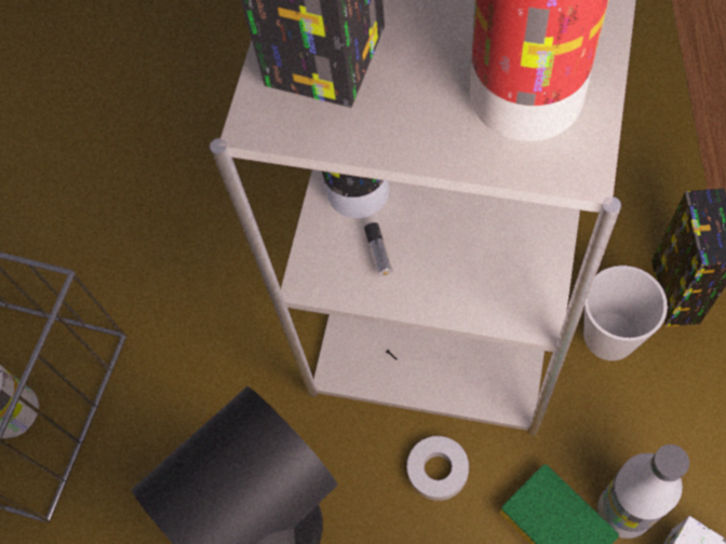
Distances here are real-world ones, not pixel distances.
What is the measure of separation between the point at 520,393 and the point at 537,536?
6.54 inches

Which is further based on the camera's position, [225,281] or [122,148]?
[122,148]

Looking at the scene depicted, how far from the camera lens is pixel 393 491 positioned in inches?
42.54

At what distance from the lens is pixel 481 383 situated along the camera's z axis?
111.3 cm

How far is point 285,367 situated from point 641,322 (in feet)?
1.38

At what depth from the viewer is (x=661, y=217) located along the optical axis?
1198 mm

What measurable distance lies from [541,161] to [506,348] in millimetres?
535

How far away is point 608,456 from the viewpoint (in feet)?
3.54

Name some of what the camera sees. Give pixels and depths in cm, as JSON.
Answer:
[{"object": "box", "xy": [696, 256], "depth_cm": 99.4}, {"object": "sponge", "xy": [554, 513], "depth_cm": 102.6}, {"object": "battery", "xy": [378, 249], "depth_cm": 88.2}]

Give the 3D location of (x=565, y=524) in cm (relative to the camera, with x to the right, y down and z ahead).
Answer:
(21.5, 26.8, 102.0)

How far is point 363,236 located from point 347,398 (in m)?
0.29

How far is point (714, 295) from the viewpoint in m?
1.05

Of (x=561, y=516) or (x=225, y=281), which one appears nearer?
(x=561, y=516)

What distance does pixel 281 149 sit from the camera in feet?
2.09

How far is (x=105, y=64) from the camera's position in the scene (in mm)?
1353

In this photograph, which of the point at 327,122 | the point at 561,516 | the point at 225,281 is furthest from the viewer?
the point at 225,281

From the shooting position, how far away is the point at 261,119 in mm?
648

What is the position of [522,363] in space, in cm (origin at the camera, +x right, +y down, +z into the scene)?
(18.5, 10.6, 112.0)
